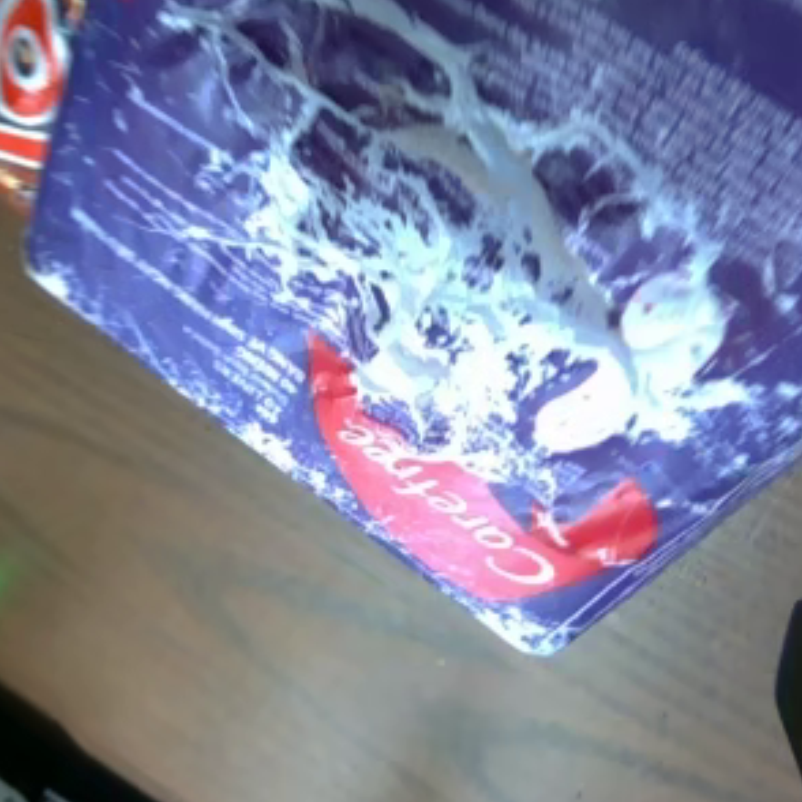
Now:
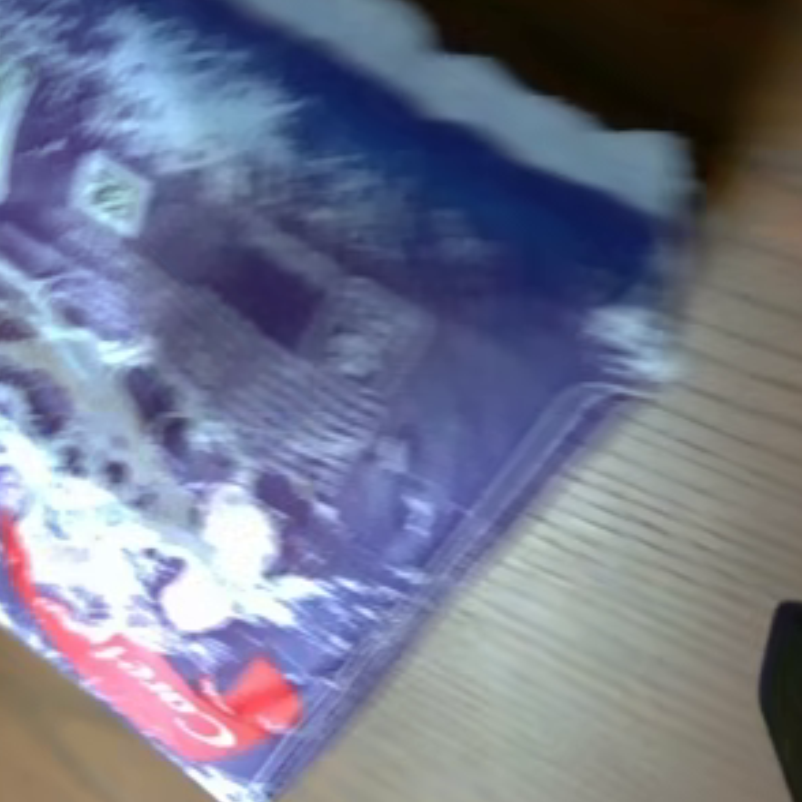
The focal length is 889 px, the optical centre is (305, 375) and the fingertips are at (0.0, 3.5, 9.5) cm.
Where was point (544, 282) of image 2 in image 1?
out of view
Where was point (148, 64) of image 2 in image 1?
out of view
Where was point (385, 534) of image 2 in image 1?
out of view
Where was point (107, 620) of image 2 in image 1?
[443, 446]
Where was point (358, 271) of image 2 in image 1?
out of view
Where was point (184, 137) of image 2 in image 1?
out of view
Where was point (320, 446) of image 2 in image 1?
[800, 225]
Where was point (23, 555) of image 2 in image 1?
[340, 381]
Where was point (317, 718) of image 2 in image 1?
[668, 552]
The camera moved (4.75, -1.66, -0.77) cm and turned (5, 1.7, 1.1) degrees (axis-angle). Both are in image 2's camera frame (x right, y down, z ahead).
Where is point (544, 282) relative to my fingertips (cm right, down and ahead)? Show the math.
In image 1: out of view, so can't triangulate
Depth ≈ 8.9 cm
Right of the camera = (x − centre x) × depth / focal length = (544 − 305) × 8.9 / 889 = 2.4 cm
Down from the camera = (y − centre y) × depth / focal length = (282 − 375) × 8.9 / 889 = -0.9 cm
From the fingertips = (right, down, depth) − fingertips = (2.4, -0.9, 8.9) − (0.0, 3.5, 9.5) = (2.4, -4.4, -0.6) cm
Would closing now pinch that exact spot? no
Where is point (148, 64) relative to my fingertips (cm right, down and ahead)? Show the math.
In image 1: out of view, so can't triangulate
Depth ≈ 9.6 cm
Right of the camera = (x − centre x) × depth / focal length = (148 − 305) × 9.6 / 889 = -1.7 cm
Down from the camera = (y − centre y) × depth / focal length = (64 − 375) × 9.6 / 889 = -3.4 cm
From the fingertips = (right, down, depth) − fingertips = (-1.7, -3.4, 9.6) − (0.0, 3.5, 9.5) = (-1.7, -6.9, 0.1) cm
Would closing now pinch that exact spot? no
